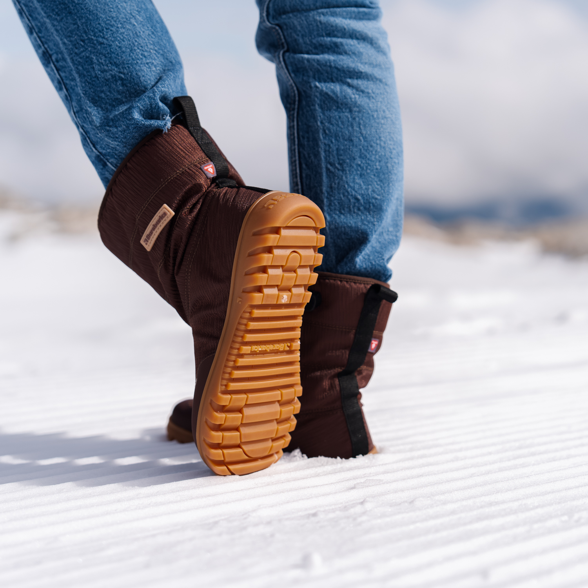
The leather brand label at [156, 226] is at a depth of 32.3 inches.
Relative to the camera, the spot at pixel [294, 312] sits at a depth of 31.1 inches.
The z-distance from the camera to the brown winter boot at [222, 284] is 31.3 inches.
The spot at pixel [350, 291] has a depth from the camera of 33.6 inches.
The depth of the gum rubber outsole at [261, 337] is 30.6 inches.
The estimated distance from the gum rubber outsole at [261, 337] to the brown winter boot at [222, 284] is 2.5 inches.
